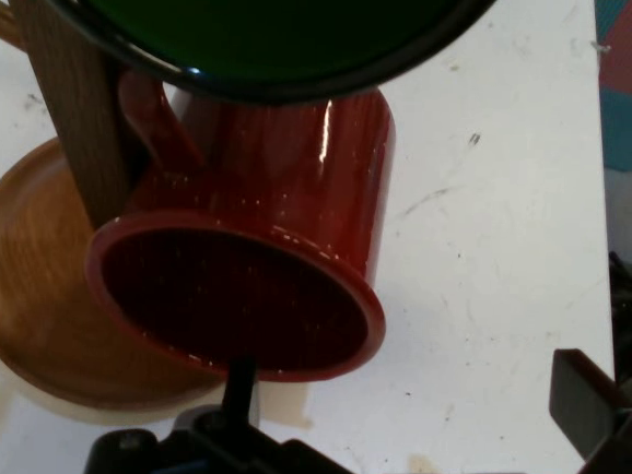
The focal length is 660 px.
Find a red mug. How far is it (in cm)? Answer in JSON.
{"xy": [240, 252], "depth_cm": 27.7}
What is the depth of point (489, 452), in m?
0.284
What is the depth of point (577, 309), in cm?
31.5
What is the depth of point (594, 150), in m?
0.359
